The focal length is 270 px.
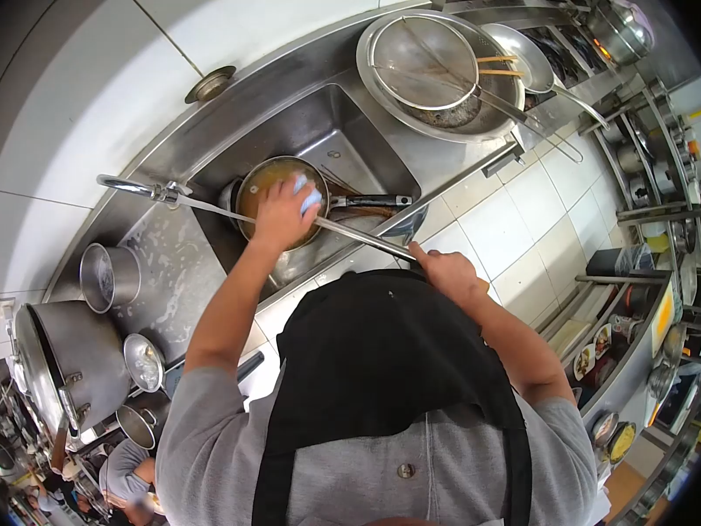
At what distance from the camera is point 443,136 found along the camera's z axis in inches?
16.69

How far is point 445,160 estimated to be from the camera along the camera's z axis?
546 millimetres

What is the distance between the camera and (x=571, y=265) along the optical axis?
139.2 cm

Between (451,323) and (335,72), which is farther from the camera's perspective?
(335,72)

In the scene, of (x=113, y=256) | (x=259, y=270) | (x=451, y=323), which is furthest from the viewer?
(x=113, y=256)

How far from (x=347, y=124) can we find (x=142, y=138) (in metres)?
0.598

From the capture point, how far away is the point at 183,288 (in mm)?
550

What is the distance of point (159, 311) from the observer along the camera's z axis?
0.554 metres

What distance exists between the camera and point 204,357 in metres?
0.320

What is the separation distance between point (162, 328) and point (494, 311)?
744mm

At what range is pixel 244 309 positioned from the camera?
0.388m

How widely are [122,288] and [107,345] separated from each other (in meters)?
0.174

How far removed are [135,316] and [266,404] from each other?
623 millimetres

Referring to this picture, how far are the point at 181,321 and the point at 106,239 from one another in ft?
1.024

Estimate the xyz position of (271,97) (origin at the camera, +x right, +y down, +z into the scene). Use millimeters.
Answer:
(-175, -375, 508)

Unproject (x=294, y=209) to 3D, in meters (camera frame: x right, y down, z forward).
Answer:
(-0.103, -0.099, 0.485)

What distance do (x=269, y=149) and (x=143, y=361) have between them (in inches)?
27.82

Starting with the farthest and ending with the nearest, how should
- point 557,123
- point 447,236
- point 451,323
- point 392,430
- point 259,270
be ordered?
point 447,236 > point 557,123 > point 259,270 > point 451,323 > point 392,430

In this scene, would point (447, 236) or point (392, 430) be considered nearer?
point (392, 430)

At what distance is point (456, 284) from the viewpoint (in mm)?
432

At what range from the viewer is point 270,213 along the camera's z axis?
0.469 metres

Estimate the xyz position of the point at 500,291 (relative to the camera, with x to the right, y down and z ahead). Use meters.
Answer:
(0.884, 0.166, 1.398)

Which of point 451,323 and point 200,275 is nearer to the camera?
point 451,323
